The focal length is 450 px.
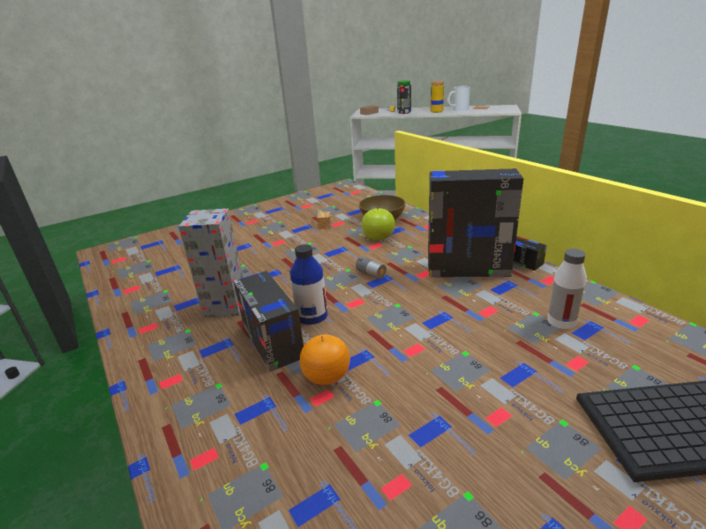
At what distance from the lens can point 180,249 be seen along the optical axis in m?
1.141

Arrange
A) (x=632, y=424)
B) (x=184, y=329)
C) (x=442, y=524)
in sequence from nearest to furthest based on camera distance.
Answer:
(x=442, y=524), (x=632, y=424), (x=184, y=329)

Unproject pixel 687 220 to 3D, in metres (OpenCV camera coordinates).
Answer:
(0.681, -0.089, 0.908)

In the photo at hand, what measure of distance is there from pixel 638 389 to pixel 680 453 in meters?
0.106

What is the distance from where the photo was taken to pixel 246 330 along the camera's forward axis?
81.3cm

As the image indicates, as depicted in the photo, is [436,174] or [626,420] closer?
[626,420]

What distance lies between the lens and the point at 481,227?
2.882 feet

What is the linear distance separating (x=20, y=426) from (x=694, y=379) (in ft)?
6.411

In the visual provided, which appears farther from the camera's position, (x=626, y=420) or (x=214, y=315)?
(x=214, y=315)

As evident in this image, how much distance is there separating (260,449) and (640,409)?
0.500 metres

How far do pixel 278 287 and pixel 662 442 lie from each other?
571mm

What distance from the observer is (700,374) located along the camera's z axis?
2.150 ft

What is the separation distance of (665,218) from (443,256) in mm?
481

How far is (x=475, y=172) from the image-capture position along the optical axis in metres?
0.870

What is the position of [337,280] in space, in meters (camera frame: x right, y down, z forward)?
(-0.033, 0.035, 0.956)

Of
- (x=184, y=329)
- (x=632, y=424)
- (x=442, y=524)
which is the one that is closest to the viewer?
(x=442, y=524)

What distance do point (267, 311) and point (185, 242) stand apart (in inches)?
8.62

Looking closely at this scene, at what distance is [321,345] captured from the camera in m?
0.660

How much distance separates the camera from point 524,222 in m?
1.253

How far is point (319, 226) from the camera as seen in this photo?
119.2cm

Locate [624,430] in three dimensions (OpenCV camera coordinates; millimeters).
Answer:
(339, 208, 558)

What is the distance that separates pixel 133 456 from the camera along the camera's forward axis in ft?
1.942
